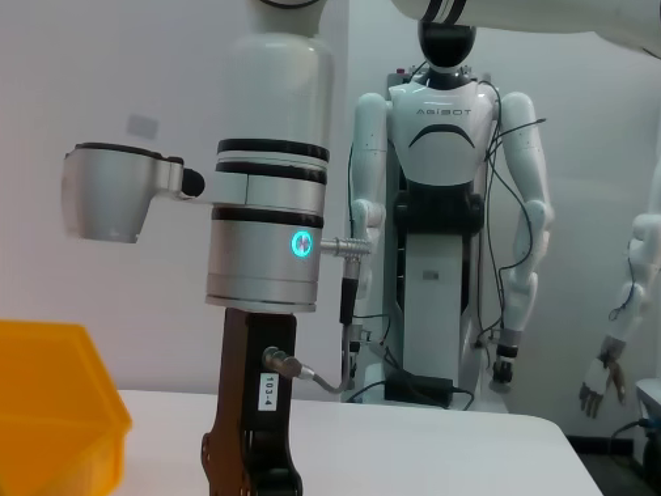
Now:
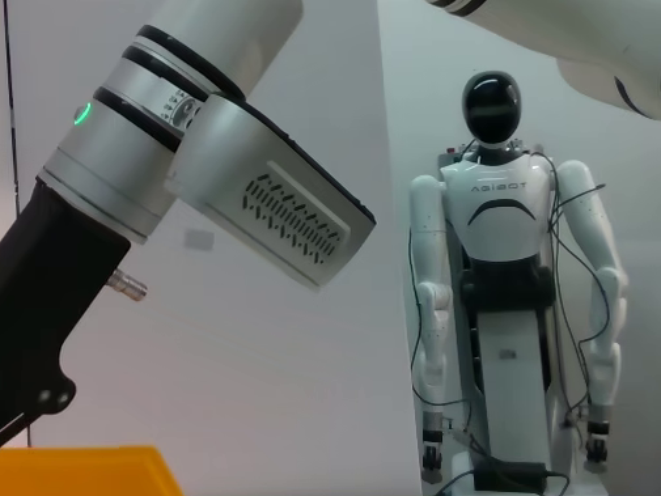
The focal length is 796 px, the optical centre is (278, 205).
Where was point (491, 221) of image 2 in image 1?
[431, 145]
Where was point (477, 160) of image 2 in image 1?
[425, 83]
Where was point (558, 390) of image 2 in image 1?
[473, 313]
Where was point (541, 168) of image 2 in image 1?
[486, 97]
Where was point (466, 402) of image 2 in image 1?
[386, 317]
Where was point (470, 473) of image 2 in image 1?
[382, 383]
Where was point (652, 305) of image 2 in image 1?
[572, 241]
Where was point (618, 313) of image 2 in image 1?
[540, 245]
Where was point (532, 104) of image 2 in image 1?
[485, 32]
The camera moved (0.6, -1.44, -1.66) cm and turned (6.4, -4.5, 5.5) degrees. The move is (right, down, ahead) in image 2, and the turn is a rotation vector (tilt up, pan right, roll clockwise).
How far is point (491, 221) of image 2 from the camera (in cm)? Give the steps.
In image 1: (431, 145)
Lens distortion: small
Corrected for the turn = (431, 145) rotated by (-6.4, 4.5, -5.5) degrees = (494, 216)
Disparity in y = 216 - 221 = -5 px, too small to triangulate
Estimated depth ≈ 223.8 cm
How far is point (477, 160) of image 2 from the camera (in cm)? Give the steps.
In image 1: (425, 83)
Lens distortion: small
Corrected for the turn = (425, 83) rotated by (-6.4, 4.5, -5.5) degrees = (480, 155)
Disparity in y = 155 - 160 = -5 px, too small to triangulate
Estimated depth ≈ 228.1 cm
